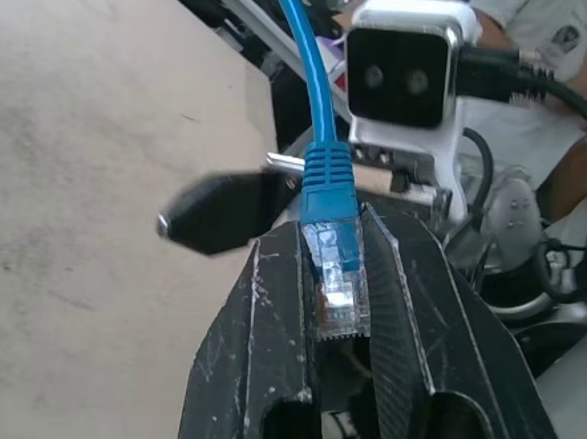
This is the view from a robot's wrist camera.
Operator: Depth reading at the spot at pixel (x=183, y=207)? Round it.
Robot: 0.16 m.
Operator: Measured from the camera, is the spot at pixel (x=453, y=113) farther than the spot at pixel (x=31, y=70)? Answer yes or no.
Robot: No.
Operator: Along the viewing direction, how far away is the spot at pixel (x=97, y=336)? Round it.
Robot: 0.22 m.
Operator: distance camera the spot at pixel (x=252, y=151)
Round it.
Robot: 0.52 m.
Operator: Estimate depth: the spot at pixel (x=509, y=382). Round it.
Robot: 0.06 m.
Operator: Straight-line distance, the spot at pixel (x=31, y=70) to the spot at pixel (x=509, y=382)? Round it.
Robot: 0.33 m.
